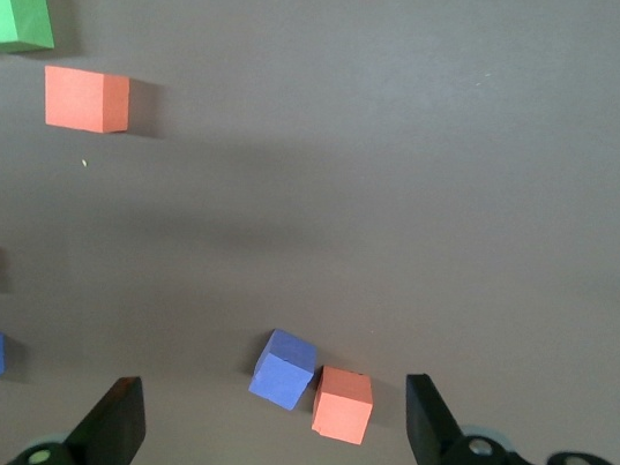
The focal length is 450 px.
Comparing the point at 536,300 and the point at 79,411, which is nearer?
the point at 536,300

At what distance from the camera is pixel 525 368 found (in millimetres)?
569

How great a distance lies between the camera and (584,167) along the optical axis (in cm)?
49.8

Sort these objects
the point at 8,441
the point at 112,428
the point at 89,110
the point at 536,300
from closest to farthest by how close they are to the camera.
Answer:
the point at 112,428 → the point at 89,110 → the point at 536,300 → the point at 8,441

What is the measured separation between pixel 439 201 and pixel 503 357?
22.1 cm

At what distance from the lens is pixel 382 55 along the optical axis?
47.6 cm

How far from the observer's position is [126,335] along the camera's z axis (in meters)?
0.58

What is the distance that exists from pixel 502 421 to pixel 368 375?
0.19 meters

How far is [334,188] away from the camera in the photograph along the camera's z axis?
0.52 metres

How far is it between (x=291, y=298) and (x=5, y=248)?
37.0cm

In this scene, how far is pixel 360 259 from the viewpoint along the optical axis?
540 millimetres

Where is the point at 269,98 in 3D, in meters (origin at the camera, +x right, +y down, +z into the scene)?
(-0.045, -0.150, 0.494)

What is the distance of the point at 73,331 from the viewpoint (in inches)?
23.13

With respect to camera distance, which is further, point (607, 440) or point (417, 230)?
point (607, 440)

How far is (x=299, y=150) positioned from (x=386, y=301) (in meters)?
0.21

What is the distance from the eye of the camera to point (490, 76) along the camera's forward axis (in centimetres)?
47.7

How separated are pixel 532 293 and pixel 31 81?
2.104 ft

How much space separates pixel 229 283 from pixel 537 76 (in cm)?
42.3

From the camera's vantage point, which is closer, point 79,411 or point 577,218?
point 577,218

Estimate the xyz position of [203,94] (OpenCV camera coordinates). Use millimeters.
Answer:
(-120, -156, 496)

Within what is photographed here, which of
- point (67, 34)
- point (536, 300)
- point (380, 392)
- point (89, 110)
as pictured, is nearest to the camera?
point (89, 110)

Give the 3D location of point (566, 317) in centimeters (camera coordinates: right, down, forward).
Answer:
(31.3, 10.4, 54.8)

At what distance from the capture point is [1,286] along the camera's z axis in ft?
1.89
